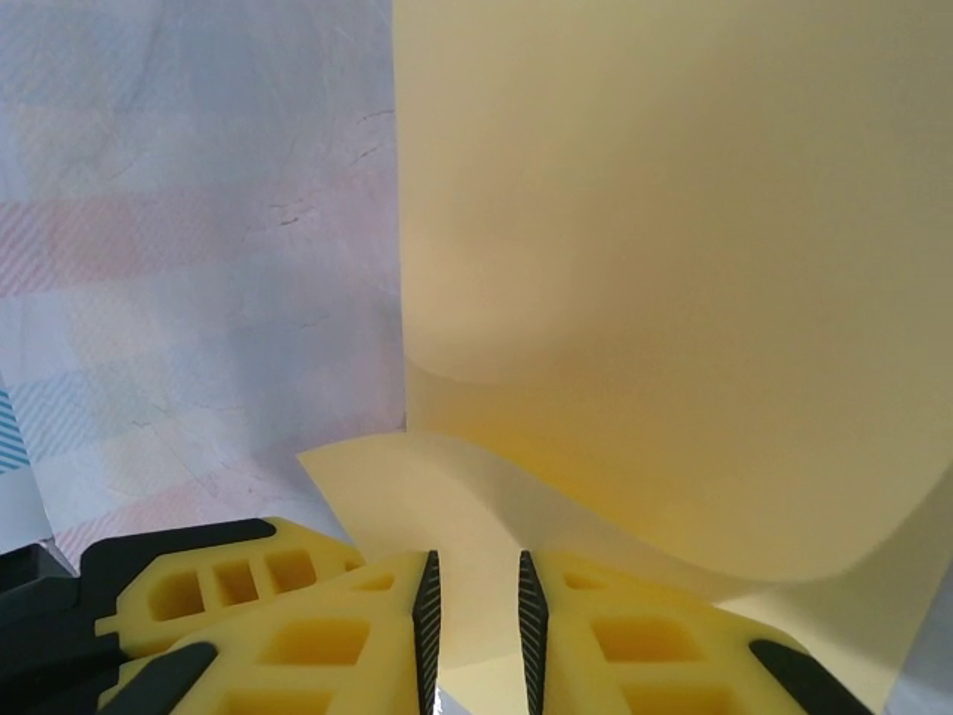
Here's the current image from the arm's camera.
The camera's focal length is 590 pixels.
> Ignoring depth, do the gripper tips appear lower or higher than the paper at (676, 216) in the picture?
In the picture, the gripper tips appear lower than the paper at (676, 216).
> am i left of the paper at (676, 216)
yes
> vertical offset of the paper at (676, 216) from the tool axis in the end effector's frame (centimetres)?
It's 5.4 centimetres up in the gripper's frame.
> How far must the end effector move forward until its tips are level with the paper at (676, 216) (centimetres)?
1.7 centimetres or so.
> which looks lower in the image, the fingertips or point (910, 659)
In the image, point (910, 659) appears lower than the fingertips.
